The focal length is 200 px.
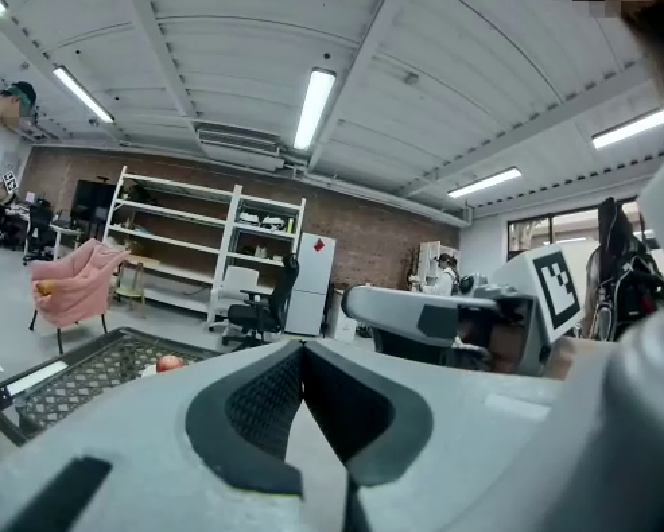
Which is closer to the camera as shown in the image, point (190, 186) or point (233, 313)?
point (233, 313)

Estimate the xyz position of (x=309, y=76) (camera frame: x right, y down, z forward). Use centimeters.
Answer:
(-17.2, -194.7, 157.0)

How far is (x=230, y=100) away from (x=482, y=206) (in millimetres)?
5326

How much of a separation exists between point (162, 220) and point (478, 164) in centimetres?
544.2

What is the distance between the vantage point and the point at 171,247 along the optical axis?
2898 millimetres

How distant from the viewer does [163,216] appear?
9.309ft

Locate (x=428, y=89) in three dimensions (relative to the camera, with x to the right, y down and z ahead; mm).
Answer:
(1057, -1732, 1558)

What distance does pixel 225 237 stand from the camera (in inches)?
100.61

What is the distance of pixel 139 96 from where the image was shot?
1.504m

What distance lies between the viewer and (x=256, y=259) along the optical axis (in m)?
2.779

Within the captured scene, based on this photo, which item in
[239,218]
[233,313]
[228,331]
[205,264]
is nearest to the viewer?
[233,313]

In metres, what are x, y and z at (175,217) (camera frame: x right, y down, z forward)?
(-2.690, -0.795, 2.838)

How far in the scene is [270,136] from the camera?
260.4cm

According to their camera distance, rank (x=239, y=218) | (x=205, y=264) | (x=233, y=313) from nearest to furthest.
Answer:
(x=233, y=313) < (x=239, y=218) < (x=205, y=264)

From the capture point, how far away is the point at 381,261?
415.4 centimetres

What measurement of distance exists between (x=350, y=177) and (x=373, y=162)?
2.536 feet

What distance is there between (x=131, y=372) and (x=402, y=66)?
2671 millimetres

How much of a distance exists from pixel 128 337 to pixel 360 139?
3216 mm

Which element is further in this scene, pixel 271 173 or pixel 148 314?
pixel 271 173

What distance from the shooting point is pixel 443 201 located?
14.066 ft

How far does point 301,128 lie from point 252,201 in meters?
1.367

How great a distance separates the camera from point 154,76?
125.2cm

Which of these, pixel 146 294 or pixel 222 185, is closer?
pixel 146 294
